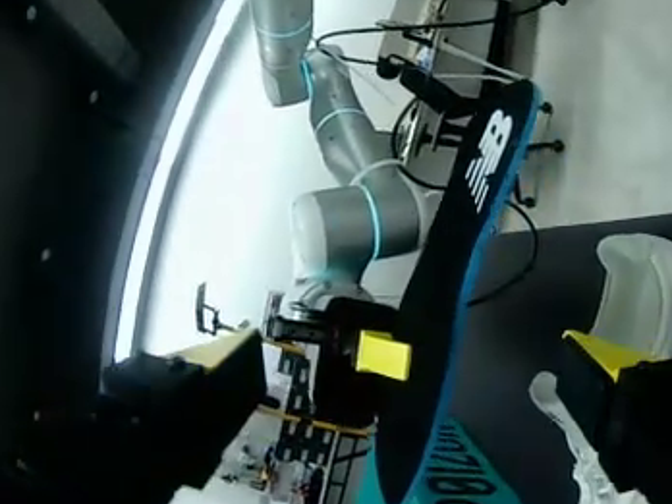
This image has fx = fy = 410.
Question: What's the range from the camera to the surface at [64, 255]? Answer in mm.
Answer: ~3145 mm

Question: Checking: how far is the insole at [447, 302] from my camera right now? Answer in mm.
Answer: ~197 mm

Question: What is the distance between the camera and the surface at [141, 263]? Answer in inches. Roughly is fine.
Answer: ~123 in

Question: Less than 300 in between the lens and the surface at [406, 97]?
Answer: yes

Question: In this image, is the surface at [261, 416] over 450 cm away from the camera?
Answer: no

